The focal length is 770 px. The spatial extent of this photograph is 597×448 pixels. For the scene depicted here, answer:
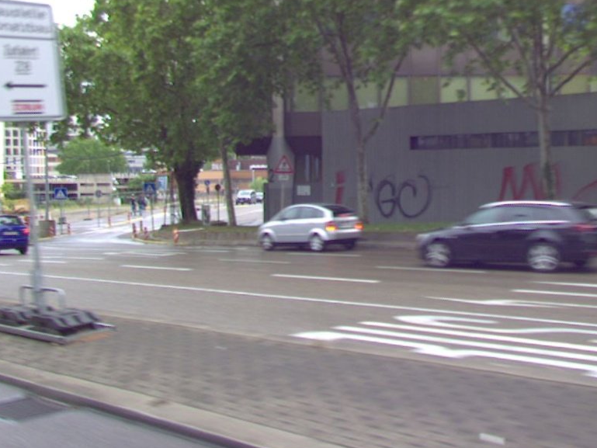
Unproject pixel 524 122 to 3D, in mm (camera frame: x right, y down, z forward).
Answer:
(8955, -3907, 29730)

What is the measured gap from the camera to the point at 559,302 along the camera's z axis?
10.6 m

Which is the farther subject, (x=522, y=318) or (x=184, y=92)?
(x=184, y=92)

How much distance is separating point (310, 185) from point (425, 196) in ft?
33.7

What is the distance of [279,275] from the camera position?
1745 cm

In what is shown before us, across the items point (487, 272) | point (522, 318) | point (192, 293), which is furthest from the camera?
point (487, 272)

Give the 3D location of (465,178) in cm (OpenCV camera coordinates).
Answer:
(702, -185, 3196)

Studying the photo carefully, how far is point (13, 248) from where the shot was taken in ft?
96.4

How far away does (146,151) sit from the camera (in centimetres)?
4933

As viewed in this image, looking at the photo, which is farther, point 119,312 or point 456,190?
point 456,190

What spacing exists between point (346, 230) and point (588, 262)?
9980 mm

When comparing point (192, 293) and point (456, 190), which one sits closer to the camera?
point (192, 293)

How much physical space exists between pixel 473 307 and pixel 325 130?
91.6ft

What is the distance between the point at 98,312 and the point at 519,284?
23.0 ft

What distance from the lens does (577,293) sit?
1198cm

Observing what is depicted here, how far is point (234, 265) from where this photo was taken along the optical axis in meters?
21.4

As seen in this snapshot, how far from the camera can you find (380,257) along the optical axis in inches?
877

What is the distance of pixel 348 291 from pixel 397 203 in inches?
871

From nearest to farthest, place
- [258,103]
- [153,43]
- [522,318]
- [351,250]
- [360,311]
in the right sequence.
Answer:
[522,318] < [360,311] < [351,250] < [153,43] < [258,103]

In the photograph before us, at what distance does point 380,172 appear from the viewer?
35486mm

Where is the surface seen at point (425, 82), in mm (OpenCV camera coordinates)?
(6664, -7188, 39889)

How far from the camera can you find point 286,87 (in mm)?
31761

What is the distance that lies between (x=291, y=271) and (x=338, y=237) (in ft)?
19.3
